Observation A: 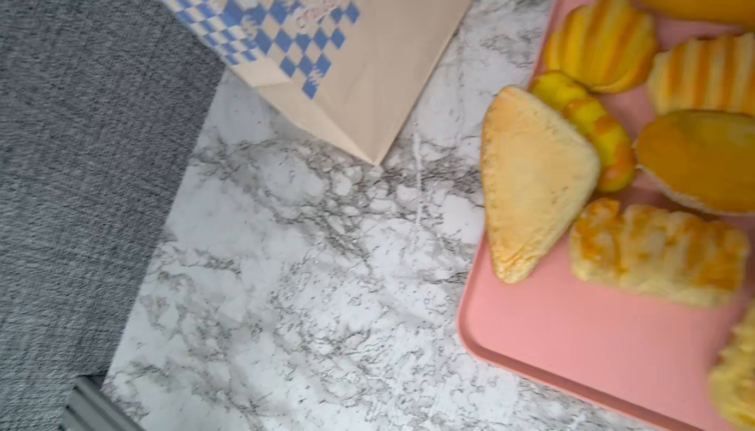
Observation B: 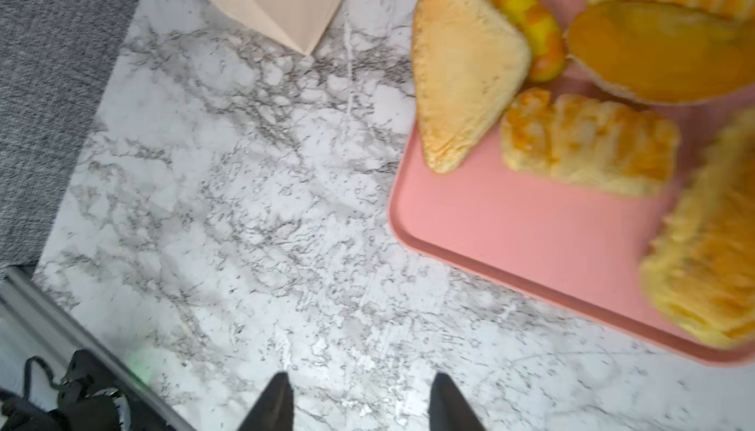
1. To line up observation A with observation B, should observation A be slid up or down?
up
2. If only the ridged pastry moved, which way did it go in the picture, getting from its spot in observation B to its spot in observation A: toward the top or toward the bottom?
toward the bottom
